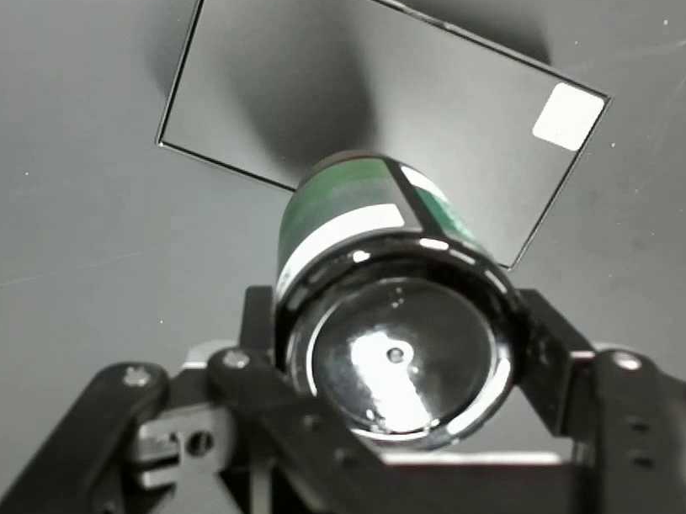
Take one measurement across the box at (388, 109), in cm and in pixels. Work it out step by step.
Physical size ≈ 19.9 cm
Opposite edges: (187, 36), (566, 174)
Apparent size = sqrt((566 - 187)^2 + (174 - 36)^2) = 403 px
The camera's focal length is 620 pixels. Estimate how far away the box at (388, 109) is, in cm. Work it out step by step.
Distance = focal length * physical size / apparent size = 620 * 19.9 / 403 = 30.6 cm
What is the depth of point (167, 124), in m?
0.30
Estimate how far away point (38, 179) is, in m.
0.39
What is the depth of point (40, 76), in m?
0.37
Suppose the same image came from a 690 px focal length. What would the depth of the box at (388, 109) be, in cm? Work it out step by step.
Distance = focal length * physical size / apparent size = 690 * 19.9 / 403 = 34.1 cm
